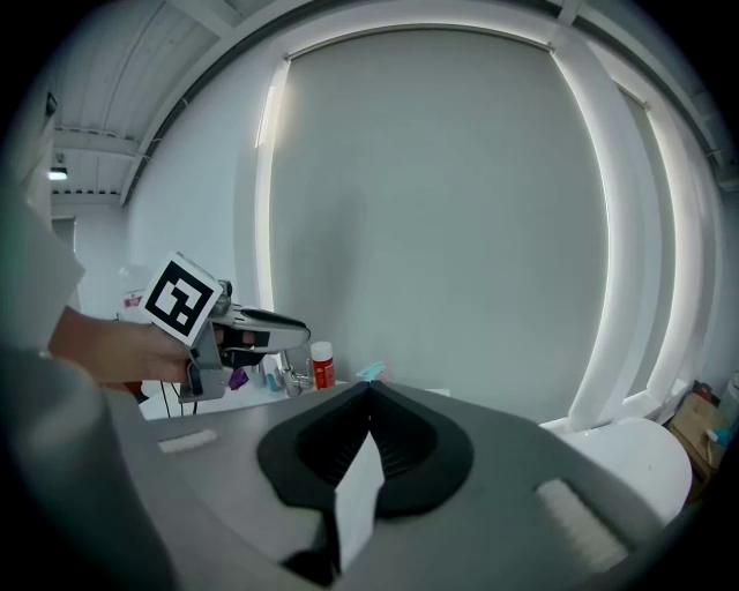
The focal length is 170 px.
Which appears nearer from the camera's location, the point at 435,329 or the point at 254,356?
the point at 254,356

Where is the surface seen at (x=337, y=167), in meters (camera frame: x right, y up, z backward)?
(-0.122, 0.472, -0.560)

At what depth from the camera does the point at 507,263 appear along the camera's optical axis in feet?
1.636

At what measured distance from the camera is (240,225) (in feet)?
1.824

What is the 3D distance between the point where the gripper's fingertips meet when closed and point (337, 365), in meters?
0.666

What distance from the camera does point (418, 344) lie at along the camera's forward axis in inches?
24.25

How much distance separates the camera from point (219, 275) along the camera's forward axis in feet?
1.944

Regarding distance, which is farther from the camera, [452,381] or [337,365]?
[337,365]

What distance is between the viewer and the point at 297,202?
61.8 cm

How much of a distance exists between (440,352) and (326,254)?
56.0 cm

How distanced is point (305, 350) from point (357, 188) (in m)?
0.687

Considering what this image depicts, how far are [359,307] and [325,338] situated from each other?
209mm

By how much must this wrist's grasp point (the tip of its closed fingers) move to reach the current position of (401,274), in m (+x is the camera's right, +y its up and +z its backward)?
(0.111, 0.123, -0.478)

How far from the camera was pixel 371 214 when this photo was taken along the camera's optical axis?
569 millimetres

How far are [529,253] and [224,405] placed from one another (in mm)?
1199

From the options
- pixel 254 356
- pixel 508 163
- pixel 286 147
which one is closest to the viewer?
pixel 254 356

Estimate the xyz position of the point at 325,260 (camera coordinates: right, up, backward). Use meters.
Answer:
(-0.171, 0.129, -0.636)

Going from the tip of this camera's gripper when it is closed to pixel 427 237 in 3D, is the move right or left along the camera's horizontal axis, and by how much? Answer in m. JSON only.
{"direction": "right", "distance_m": 0.196}

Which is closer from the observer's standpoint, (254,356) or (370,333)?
(254,356)

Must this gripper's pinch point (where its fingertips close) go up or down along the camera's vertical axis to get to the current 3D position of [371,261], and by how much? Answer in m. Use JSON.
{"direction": "up", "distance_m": 0.169}

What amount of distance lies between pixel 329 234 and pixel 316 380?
1.628ft

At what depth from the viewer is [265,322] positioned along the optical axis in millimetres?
188

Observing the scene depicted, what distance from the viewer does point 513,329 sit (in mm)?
528

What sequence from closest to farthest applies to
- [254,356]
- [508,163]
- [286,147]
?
[254,356], [508,163], [286,147]

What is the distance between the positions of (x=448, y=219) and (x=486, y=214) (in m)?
0.135

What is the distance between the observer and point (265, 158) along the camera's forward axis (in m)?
0.588

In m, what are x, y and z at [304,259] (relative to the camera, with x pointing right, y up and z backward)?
(-0.260, 0.140, -0.654)
